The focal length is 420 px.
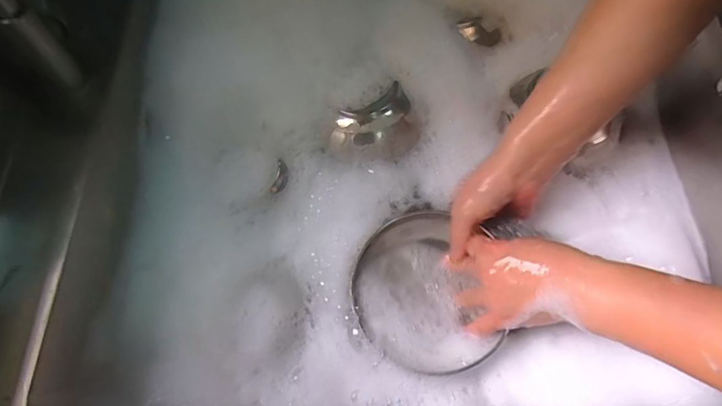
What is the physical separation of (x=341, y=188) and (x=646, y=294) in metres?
0.262

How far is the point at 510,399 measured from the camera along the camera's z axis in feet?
1.167

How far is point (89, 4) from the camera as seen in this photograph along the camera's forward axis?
0.389 metres

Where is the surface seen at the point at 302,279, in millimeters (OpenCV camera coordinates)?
(-57, 74, 403)

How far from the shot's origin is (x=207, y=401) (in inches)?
13.21

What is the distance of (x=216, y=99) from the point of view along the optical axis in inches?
16.70

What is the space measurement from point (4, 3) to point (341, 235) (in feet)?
0.979

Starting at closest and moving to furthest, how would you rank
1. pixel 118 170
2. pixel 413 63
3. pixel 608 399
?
1. pixel 608 399
2. pixel 118 170
3. pixel 413 63

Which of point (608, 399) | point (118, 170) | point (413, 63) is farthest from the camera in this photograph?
point (413, 63)

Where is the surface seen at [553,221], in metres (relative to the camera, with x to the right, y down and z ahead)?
(0.189, 0.018, 0.408)

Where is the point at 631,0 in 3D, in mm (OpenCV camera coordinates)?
(195, -146, 301)

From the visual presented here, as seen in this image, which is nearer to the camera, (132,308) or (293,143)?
(132,308)

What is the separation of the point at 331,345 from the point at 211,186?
19.2 cm

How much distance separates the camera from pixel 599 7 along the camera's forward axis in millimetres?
319

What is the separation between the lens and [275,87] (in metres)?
0.434

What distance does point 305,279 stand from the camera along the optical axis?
1.322 feet

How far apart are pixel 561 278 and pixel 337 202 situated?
8.12 inches

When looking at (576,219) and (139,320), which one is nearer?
(139,320)

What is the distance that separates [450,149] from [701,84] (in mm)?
245

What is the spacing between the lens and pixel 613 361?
34.8cm

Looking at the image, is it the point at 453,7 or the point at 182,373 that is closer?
the point at 182,373

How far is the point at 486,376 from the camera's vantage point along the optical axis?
368 millimetres

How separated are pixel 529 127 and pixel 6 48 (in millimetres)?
424
